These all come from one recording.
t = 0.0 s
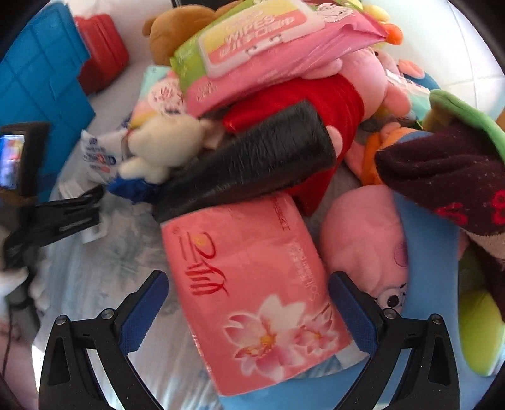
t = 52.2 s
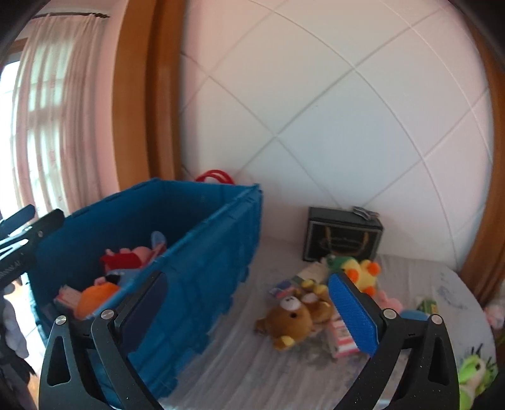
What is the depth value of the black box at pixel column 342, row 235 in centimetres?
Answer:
roughly 60.9cm
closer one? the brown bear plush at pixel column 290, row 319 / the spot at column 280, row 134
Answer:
the brown bear plush at pixel column 290, row 319
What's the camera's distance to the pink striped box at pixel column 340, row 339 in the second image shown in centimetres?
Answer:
roughly 33.0cm
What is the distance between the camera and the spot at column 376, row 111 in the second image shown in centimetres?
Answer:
roughly 52.7cm
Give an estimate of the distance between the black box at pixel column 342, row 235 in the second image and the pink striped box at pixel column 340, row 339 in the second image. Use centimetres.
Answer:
roughly 36.5cm
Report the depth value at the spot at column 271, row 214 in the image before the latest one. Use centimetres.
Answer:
roughly 11.4cm
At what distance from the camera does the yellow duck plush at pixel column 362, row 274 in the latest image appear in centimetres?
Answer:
roughly 49.5cm
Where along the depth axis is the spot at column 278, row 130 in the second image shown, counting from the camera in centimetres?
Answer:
roughly 71.4cm
